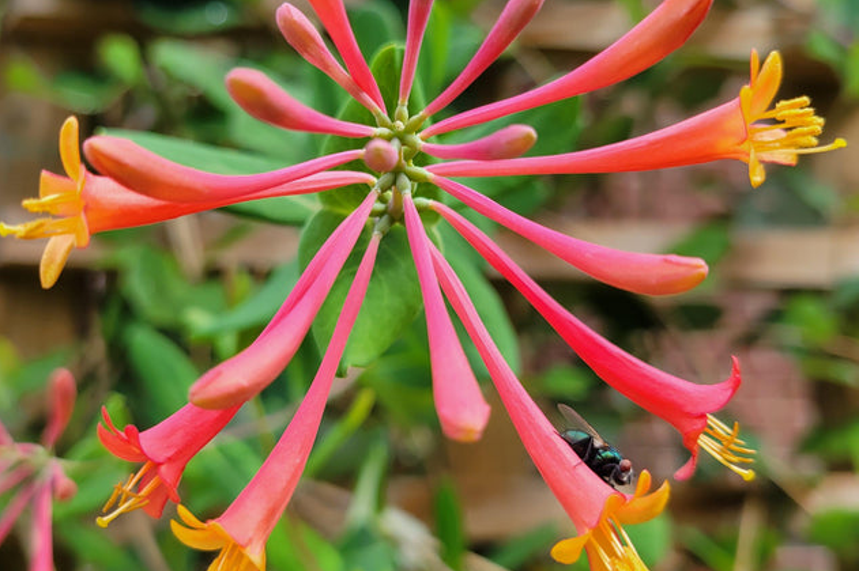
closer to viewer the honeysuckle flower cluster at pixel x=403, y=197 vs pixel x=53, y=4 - The honeysuckle flower cluster at pixel x=403, y=197
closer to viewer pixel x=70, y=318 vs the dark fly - The dark fly
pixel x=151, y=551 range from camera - 11.3 inches
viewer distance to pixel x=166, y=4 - 12.7 inches
